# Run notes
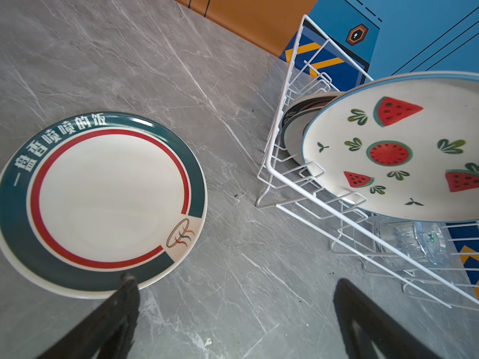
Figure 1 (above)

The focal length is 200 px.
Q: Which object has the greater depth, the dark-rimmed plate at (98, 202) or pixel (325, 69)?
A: pixel (325, 69)
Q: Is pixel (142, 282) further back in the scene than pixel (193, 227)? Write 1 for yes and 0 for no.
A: 0
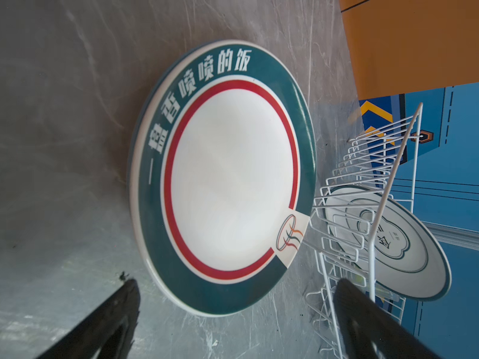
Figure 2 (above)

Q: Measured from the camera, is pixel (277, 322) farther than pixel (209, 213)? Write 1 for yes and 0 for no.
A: 1
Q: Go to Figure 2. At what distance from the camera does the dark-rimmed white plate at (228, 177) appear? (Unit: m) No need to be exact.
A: about 0.18 metres
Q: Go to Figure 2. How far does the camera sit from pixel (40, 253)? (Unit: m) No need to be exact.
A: about 0.11 metres
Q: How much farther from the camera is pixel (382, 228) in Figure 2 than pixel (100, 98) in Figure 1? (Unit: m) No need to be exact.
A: 0.05 metres
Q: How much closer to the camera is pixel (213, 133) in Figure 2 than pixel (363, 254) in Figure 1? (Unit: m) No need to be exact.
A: 0.20 metres
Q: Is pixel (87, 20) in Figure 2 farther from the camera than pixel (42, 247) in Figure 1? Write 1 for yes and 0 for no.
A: 0
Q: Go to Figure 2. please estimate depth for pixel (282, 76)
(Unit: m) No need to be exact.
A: about 0.18 metres
